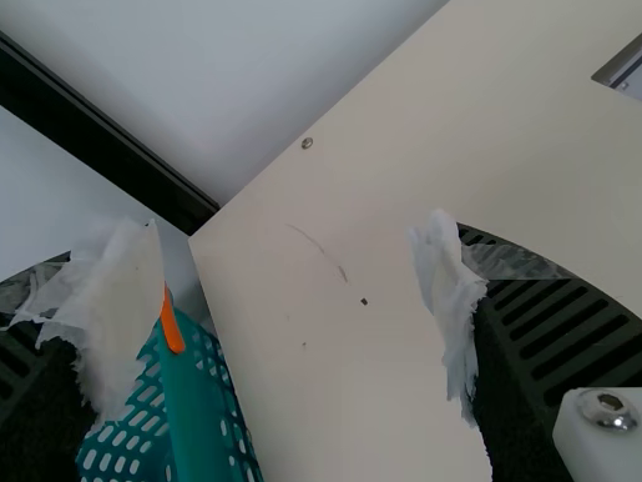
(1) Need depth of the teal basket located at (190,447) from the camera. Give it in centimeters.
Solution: 30.4
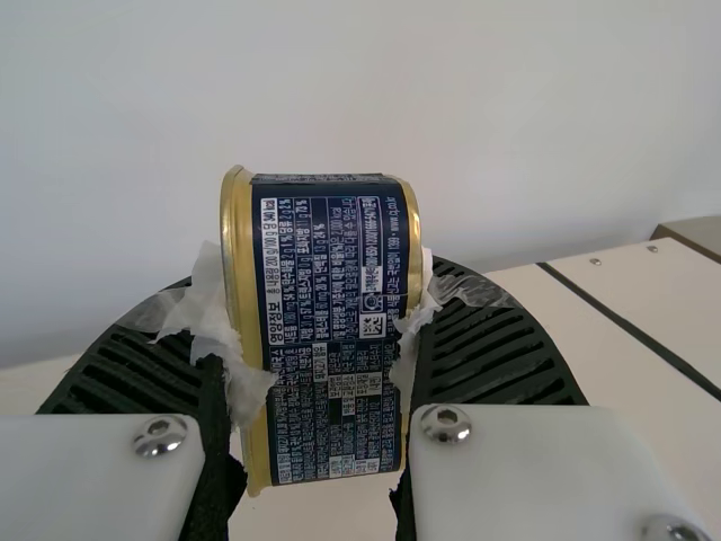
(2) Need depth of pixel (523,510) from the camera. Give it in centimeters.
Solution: 5.7
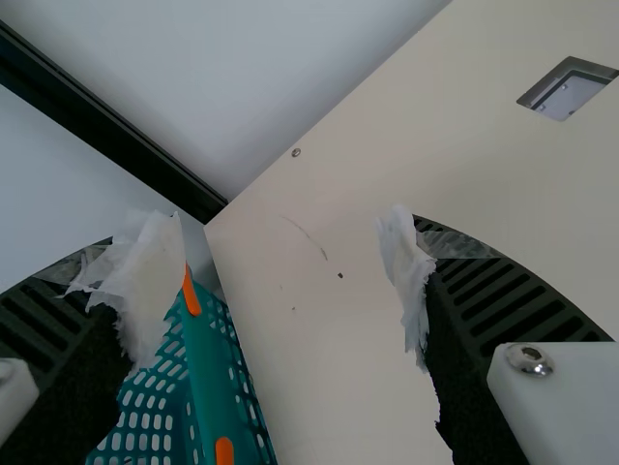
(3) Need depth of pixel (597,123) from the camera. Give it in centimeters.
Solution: 31.0
